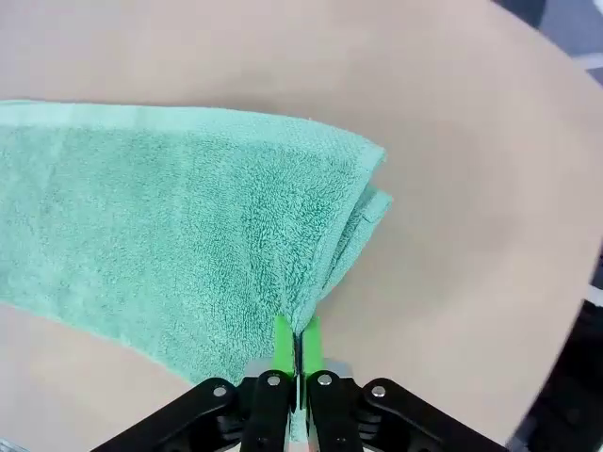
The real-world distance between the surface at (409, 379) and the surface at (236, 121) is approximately 0.268 m.
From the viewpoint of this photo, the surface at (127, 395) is 0.263 m away.
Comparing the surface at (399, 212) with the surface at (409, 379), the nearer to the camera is the surface at (399, 212).
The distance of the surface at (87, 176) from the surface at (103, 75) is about 0.081 m.
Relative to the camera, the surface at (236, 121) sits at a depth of 0.173 m.
